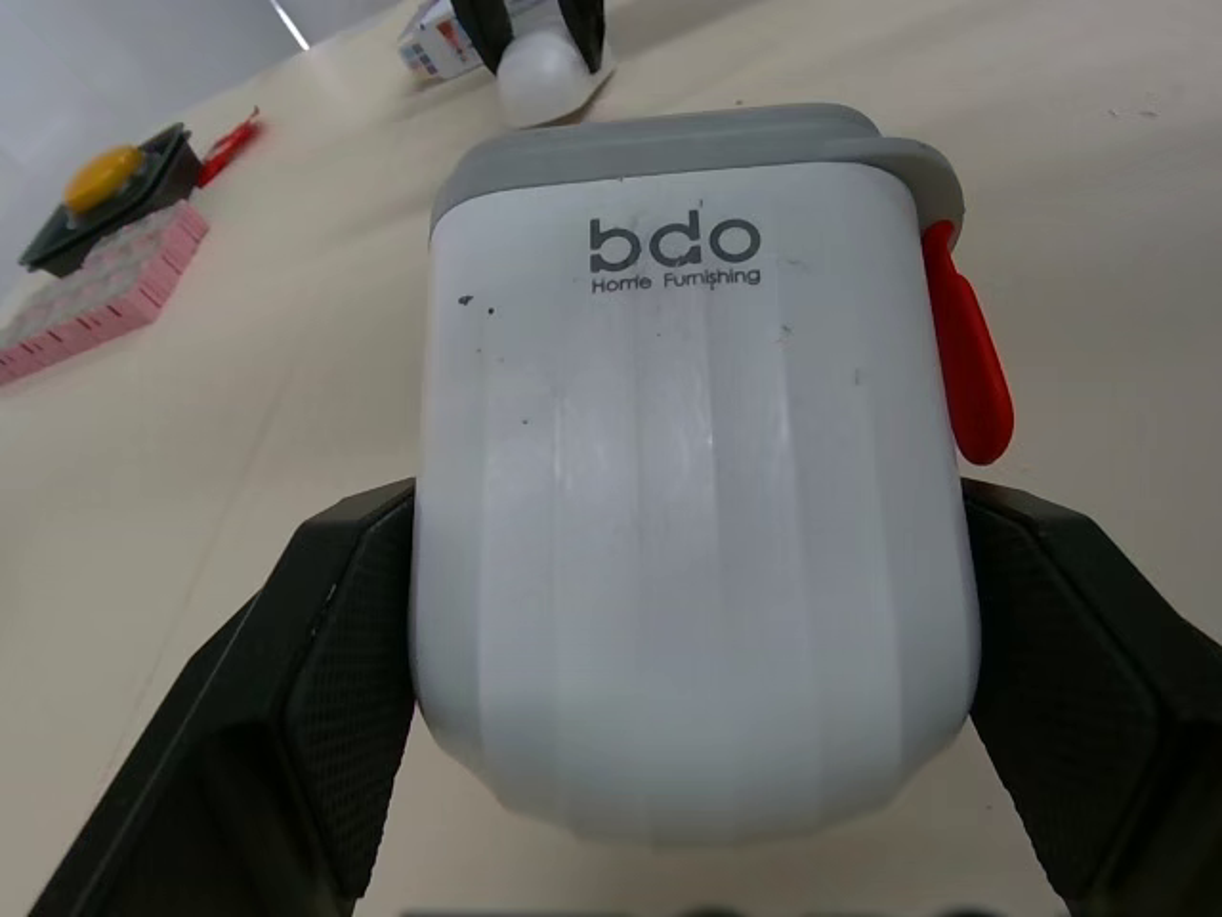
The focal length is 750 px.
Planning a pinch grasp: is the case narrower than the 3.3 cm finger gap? No.
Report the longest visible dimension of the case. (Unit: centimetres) Approx. 8.4 cm.
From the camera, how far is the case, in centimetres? Approx. 7.6 cm.
